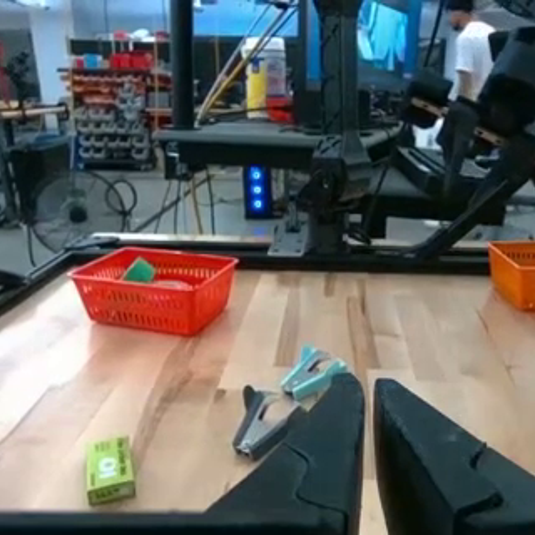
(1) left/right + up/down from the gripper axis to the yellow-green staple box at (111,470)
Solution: left: 14.2 centimetres, down: 15.9 centimetres
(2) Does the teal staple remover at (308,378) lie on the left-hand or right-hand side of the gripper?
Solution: left
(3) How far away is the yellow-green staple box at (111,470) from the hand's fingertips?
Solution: 28.4 centimetres
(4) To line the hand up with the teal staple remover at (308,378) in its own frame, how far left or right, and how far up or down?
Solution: left: 2.1 centimetres, down: 16.4 centimetres
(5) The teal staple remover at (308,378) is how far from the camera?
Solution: 46.9 centimetres
